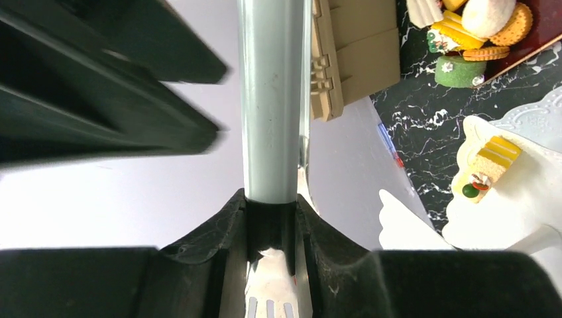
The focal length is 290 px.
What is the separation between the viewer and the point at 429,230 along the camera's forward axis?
22.3cm

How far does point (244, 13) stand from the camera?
92 millimetres

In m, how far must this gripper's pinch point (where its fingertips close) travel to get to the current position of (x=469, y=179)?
0.24

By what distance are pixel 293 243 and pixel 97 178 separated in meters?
0.68

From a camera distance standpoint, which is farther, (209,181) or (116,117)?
(209,181)

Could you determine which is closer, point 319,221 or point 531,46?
point 319,221

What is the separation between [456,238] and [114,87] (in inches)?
16.66

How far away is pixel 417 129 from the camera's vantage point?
587 mm

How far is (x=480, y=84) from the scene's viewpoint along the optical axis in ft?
1.26

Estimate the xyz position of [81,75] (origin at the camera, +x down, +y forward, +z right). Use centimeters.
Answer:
(-2.8, 9.1, -6.2)

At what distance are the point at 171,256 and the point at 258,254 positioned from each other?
5.9cm

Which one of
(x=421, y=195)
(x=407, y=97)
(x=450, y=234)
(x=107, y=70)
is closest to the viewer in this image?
(x=107, y=70)

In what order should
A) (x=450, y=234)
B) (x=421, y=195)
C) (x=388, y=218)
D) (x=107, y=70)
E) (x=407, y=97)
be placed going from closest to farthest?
(x=107, y=70)
(x=388, y=218)
(x=450, y=234)
(x=407, y=97)
(x=421, y=195)

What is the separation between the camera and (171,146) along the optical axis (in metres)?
0.11

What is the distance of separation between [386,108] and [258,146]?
2.062 ft

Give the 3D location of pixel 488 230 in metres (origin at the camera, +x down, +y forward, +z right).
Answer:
(0.080, 0.328, 0.246)

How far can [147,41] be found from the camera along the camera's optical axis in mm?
171

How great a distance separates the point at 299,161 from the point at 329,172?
1.956 ft

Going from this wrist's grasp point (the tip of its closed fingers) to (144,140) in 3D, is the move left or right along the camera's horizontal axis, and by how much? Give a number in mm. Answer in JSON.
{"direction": "left", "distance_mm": 47}

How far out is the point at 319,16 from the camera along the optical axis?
44.1 centimetres

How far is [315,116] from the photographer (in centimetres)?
53.5

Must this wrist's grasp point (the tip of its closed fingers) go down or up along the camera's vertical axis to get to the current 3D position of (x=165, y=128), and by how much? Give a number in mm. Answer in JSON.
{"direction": "up", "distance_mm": 30}

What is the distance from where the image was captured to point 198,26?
2.426ft

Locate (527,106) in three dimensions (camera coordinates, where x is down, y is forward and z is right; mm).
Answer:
(-68, 350, 312)

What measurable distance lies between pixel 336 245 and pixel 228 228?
35mm

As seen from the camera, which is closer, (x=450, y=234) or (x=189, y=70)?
(x=189, y=70)

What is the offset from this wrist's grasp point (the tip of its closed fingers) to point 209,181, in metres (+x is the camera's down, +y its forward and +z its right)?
(0.030, 0.538, -0.157)
